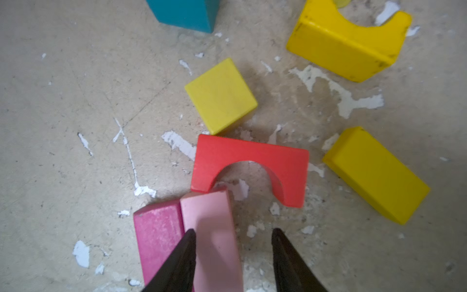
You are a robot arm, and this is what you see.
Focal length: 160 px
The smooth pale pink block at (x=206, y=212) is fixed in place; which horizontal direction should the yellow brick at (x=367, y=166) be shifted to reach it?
Left
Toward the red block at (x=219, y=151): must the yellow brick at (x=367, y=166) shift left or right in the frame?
Left
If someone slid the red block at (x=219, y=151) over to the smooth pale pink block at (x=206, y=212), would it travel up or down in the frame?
Down
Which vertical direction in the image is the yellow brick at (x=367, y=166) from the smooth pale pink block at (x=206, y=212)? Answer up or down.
Up
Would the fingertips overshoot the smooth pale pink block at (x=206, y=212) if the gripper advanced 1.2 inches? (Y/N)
Y
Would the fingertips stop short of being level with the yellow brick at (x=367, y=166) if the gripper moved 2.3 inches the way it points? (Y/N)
N
